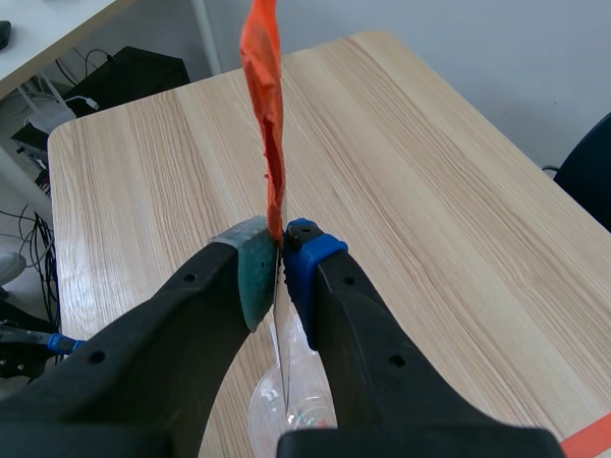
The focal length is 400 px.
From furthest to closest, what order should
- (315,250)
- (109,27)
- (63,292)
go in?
1. (109,27)
2. (63,292)
3. (315,250)

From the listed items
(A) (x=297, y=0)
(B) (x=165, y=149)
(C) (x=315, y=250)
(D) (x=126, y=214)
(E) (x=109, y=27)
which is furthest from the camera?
(E) (x=109, y=27)

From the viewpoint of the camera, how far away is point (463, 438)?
0.048m

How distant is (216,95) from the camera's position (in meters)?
0.642

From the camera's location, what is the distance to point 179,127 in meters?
0.604

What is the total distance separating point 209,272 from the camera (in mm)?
91

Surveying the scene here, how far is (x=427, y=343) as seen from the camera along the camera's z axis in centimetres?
39.7

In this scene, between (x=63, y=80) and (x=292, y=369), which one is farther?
(x=63, y=80)

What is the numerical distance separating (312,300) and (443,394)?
0.048 meters

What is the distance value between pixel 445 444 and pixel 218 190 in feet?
1.655

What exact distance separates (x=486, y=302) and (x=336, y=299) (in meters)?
0.386

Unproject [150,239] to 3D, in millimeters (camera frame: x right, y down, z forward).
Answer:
(-189, 13, 492)

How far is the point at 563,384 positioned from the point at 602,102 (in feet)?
2.447

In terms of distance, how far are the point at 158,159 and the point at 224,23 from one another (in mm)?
852

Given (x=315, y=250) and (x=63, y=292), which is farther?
(x=63, y=292)

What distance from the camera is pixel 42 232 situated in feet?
3.731

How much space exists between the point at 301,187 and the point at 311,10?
73.9 centimetres

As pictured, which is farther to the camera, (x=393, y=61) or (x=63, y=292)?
(x=393, y=61)

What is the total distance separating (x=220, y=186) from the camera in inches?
20.93

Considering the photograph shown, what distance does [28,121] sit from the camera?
1.045 meters

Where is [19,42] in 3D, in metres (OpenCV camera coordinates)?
(-0.560, -0.367, 0.785)

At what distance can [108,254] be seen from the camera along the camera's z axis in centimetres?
48.5

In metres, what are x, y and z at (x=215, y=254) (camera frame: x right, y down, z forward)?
(-0.022, 0.006, 0.098)
